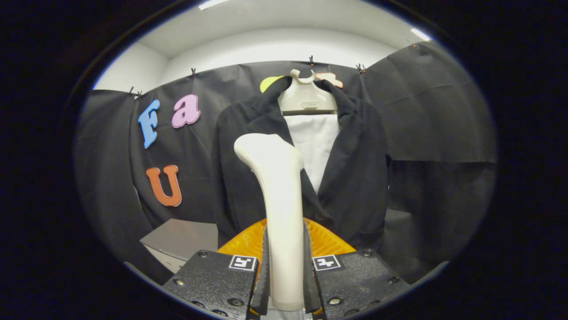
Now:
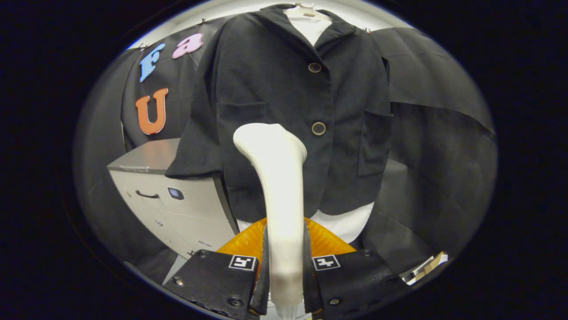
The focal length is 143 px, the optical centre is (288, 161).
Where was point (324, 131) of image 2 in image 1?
hidden
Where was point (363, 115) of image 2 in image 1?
[360, 232]
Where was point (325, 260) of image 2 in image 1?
on the gripper
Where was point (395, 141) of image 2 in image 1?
[398, 193]
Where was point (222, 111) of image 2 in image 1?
hidden
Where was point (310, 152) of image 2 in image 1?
hidden
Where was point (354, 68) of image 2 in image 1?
[357, 193]
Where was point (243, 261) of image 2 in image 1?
on the gripper
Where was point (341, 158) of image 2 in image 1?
hidden
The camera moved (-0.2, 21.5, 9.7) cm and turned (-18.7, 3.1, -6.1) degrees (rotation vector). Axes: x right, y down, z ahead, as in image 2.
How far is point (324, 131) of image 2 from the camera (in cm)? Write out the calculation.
Same point in image 1: hidden, so can't triangulate
Depth ~ 22.4 cm
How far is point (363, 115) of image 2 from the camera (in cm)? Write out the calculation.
Same point in image 1: (360, 232)
Lens distortion: too large to triangulate
Depth ~ 23.2 cm
